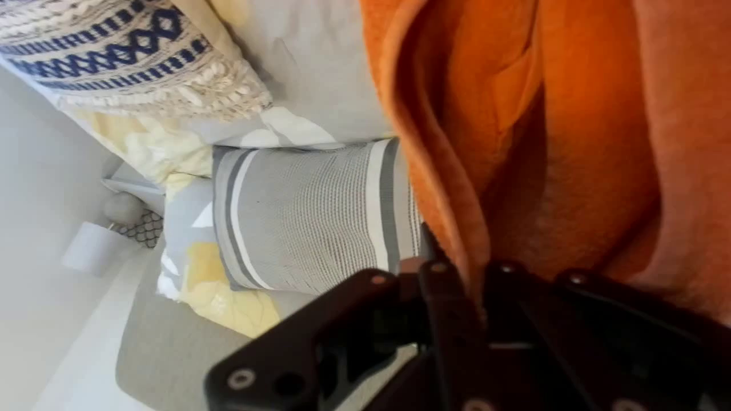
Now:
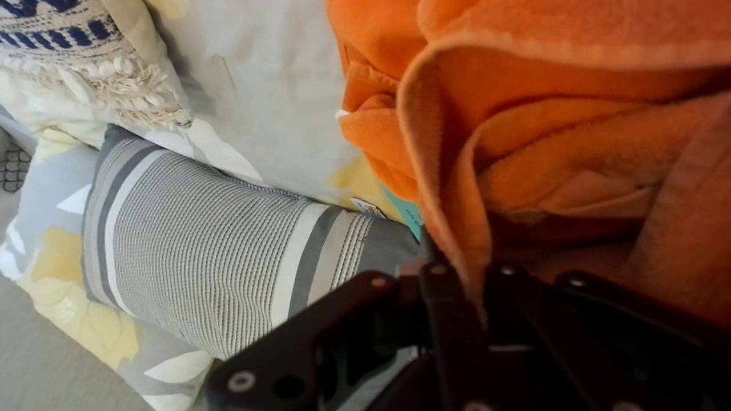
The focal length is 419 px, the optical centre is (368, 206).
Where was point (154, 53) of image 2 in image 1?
[235, 55]
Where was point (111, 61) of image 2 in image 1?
[210, 68]
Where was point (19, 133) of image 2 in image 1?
[149, 195]
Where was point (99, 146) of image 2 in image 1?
[209, 170]
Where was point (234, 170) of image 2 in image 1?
[311, 142]
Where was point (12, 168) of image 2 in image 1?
[149, 228]
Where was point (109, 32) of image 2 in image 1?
[204, 46]
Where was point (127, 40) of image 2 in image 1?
[216, 49]
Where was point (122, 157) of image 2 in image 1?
[229, 164]
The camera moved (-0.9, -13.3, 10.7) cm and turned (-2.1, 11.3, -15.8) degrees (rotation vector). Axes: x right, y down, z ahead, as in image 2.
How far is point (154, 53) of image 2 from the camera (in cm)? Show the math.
Match in image 1: (235, 55)
Lens distortion: small
Without the rotation = (235, 55) rotated by (2.1, -11.3, 15.8) degrees = (190, -21)
Parallax in y = -21 - 53 = -74 px
Pixels from centre = -21 - 206 = -227 px
Depth = (focal length · move down - pixels from centre · move ahead) / parallax = (419 · (-13.3) - (-227) · 10.7) / (-74) = (-5572.7 - (-2428.9)) / (-74) = -3143.8 / (-74) = 42.5 cm
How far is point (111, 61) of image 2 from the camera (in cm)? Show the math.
Match in image 1: (210, 68)
Lens distortion: small
Without the rotation = (210, 68) rotated by (2.1, -11.3, 15.8) degrees = (157, -17)
Parallax in y = -17 - 61 = -78 px
Pixels from centre = -17 - 206 = -223 px
Depth = (focal length · move down - pixels from centre · move ahead) / parallax = (419 · (-13.3) - (-223) · 10.7) / (-78) = (-5572.7 - (-2386.1)) / (-78) = -3186.6 / (-78) = 40.9 cm
